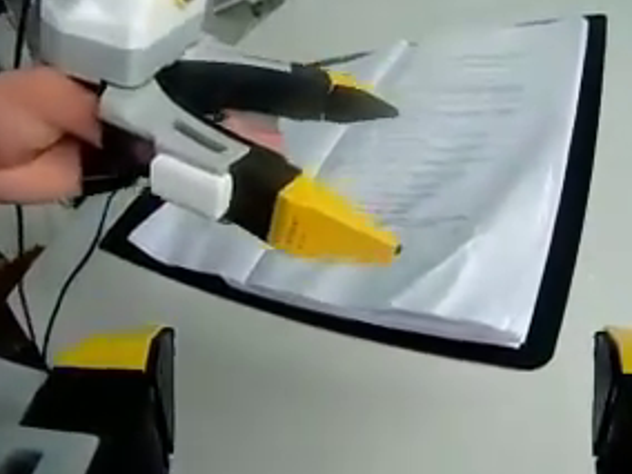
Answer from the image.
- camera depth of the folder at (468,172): 27.4cm.
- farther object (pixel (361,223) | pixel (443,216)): Pixel (443,216).
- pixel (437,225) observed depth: 25.7cm.
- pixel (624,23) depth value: 29.8cm.
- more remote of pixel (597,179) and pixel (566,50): Pixel (566,50).
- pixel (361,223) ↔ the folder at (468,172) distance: 12.8cm.
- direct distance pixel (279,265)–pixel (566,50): 27.3cm.
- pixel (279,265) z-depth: 30.9cm.
